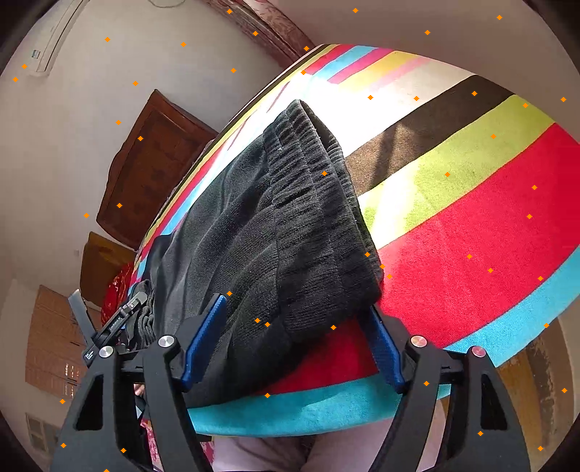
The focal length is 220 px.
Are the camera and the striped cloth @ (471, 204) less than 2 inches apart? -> No
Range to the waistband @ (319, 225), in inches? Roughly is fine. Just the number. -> 5
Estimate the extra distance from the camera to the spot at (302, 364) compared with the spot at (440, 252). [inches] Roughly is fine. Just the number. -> 1
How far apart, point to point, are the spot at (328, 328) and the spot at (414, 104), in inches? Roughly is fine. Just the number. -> 7
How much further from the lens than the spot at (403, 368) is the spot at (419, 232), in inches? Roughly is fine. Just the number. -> 2
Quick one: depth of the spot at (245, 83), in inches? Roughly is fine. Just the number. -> 51
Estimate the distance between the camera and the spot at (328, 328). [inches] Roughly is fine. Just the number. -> 4
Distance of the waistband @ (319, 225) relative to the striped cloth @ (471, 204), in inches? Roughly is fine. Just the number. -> 3
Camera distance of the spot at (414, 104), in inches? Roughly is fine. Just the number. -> 5
